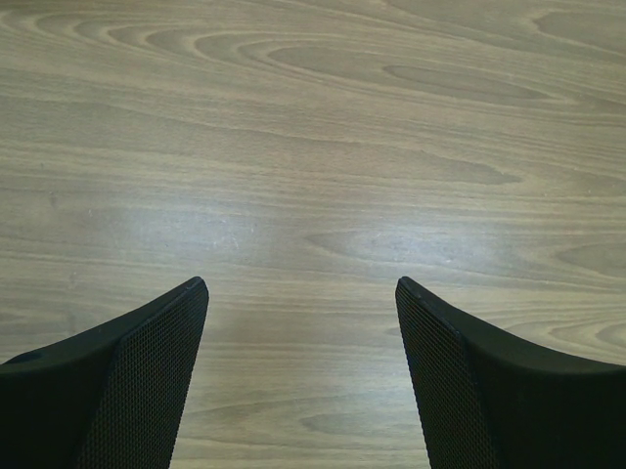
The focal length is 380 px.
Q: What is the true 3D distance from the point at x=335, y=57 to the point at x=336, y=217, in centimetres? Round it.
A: 13 cm.
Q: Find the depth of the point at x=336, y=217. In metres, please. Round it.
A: 0.30 m.
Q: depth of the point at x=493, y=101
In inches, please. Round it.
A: 13 in.
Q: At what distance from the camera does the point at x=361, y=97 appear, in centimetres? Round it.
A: 31 cm.
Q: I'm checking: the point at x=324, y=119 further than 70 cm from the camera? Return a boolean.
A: False
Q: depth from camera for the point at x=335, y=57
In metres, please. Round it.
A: 0.31 m.
